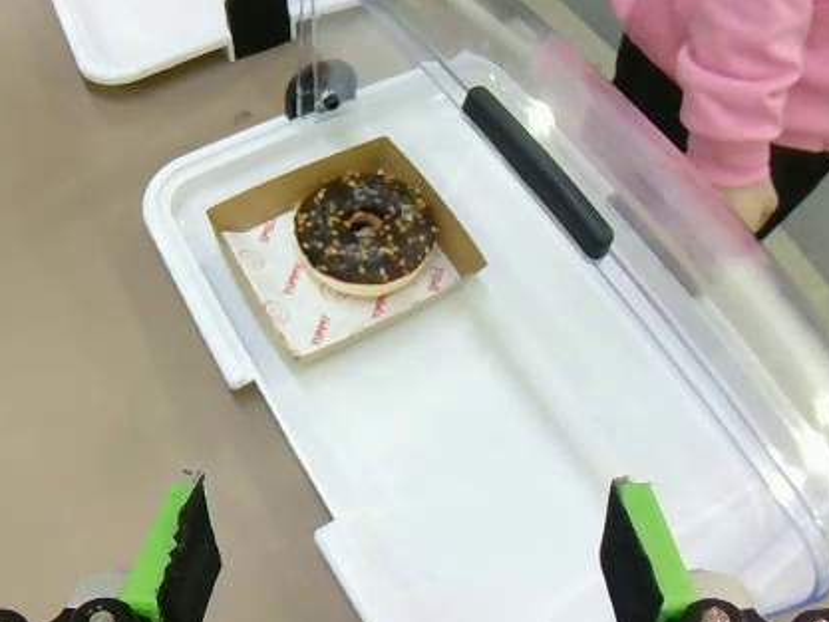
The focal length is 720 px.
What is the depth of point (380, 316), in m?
0.47
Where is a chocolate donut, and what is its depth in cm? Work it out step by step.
Location: (364, 229)
Edges: (306, 263), (427, 203)
Span in pixels = √((427 − 306)² + (263 − 203)²) = 135 px
Physical span ≈ 9.2 cm
Distance = focal length × physical span / span in pixels = 720 × 9.2 / 135 = 49.1 cm
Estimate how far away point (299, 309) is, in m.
0.47
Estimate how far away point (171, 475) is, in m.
0.41
